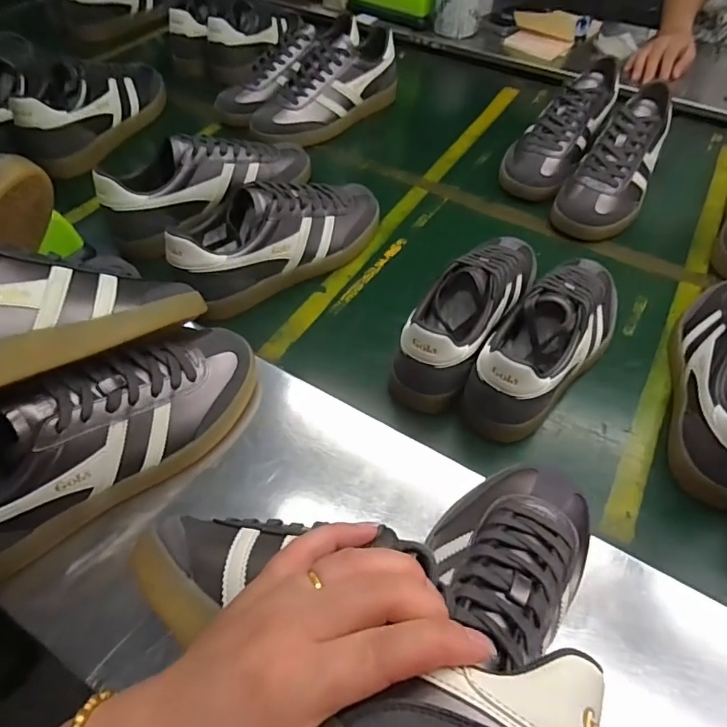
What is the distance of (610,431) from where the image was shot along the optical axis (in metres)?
0.47

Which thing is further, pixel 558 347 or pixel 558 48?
pixel 558 48

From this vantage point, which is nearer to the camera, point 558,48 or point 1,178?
point 1,178

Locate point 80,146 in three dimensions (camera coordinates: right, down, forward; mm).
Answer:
(-397, -305, 715)

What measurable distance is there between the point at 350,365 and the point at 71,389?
264 mm

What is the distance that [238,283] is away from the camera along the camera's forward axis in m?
0.53

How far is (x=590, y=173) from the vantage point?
2.066 feet

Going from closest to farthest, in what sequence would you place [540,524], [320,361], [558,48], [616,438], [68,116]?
[540,524] → [616,438] → [320,361] → [68,116] → [558,48]

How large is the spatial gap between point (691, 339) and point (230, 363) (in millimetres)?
436

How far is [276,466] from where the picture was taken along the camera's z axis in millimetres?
411

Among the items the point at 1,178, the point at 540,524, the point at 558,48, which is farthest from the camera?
the point at 558,48

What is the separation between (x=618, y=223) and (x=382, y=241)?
11.68 inches

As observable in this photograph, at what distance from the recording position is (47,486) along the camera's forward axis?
339 millimetres

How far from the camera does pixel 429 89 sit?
1027 millimetres

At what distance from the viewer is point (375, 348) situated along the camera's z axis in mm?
555

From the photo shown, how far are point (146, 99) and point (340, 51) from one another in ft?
1.01

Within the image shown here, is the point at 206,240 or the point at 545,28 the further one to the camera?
the point at 545,28

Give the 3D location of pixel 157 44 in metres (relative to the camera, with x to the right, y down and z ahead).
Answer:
(-0.427, -0.660, 1.056)

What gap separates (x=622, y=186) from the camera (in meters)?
0.63

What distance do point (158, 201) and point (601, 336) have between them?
1.624 ft

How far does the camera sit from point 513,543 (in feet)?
1.02

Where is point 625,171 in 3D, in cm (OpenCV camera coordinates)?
(32.2, -23.6, 62.7)

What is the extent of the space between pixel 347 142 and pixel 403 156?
0.29 metres
